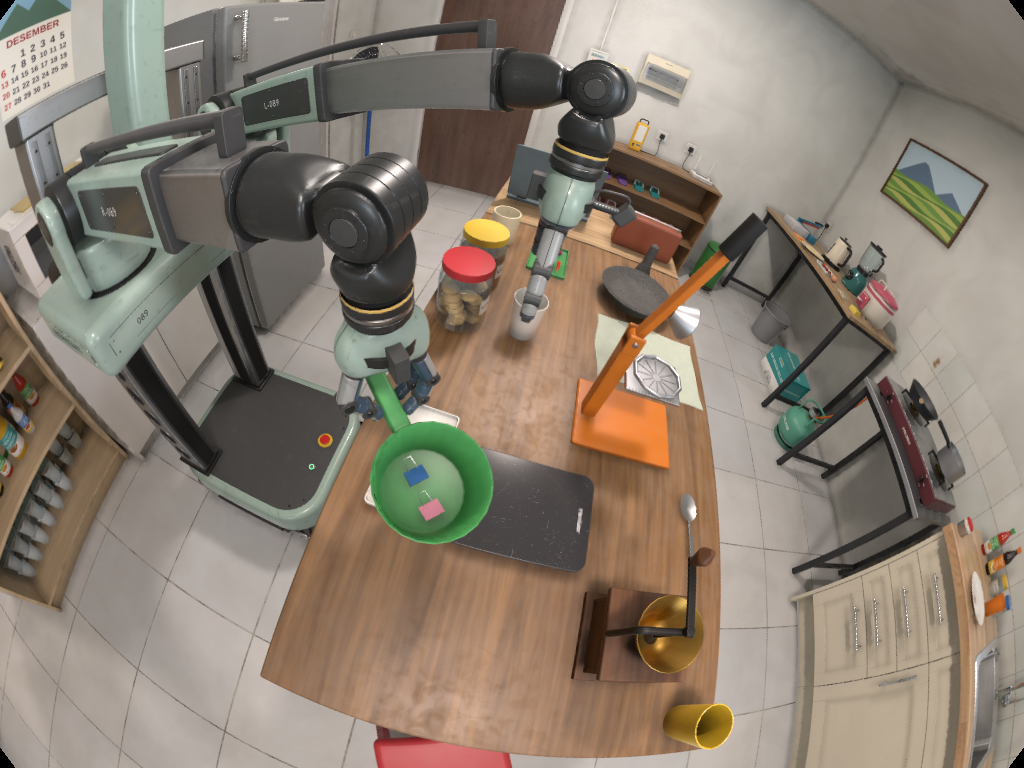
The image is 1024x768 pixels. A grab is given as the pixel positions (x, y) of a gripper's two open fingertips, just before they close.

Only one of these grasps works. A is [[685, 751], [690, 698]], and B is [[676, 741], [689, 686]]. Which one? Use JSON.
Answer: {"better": "A", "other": "slips"}

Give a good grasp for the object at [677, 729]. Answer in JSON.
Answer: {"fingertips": [[680, 751], [694, 697]]}

